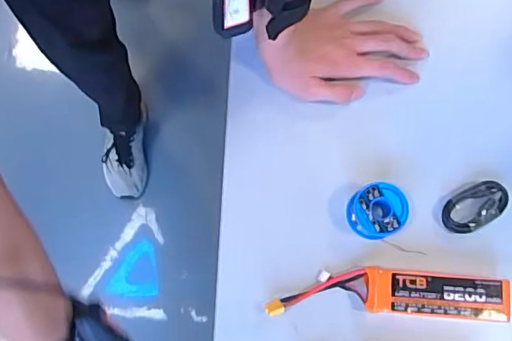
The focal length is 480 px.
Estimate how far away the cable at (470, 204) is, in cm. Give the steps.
Edge pixels: (442, 224), (506, 189)
True size: about 7.7 cm
Size in pixels = sqrt((506 - 442)^2 + (224 - 189)^2) = 73 px
Depth = focal length * true size / size in pixels = 480 * 7.7 / 73 = 50.6 cm
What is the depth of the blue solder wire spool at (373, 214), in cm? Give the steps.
Edge pixels: (346, 210), (409, 210)
True size: about 6.5 cm
Size in pixels = 409 - 346 = 63 px
Depth = focal length * true size / size in pixels = 480 * 6.5 / 63 = 49.5 cm
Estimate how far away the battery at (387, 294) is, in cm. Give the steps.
Edge pixels: (266, 303), (511, 309)
True size: about 24.5 cm
Size in pixels = sqrt((511 - 266)^2 + (309 - 303)^2) = 245 px
Depth = focal length * true size / size in pixels = 480 * 24.5 / 245 = 48.0 cm
